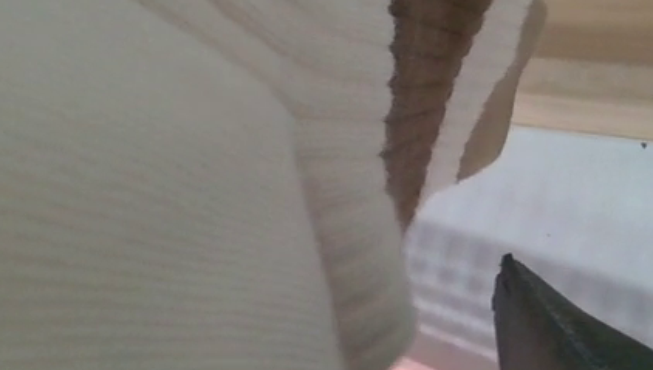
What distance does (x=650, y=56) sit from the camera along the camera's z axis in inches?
11.80

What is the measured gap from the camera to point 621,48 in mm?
307

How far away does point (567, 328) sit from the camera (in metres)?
0.099

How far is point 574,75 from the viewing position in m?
0.269

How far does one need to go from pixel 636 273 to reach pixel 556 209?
4.6 centimetres

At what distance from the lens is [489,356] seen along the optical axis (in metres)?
0.304

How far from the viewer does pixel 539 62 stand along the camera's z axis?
0.277 metres

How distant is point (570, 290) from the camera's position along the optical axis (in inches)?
11.66

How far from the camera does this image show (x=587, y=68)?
267mm

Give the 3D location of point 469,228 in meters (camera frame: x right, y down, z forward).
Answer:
(0.071, 0.021, 0.324)

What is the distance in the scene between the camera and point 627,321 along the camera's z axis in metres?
0.282

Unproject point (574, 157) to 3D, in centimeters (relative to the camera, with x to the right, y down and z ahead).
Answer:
(11.9, -1.3, 31.0)

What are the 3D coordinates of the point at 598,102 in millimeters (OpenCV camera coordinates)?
(115, -35, 272)

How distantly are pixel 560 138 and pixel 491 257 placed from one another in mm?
67
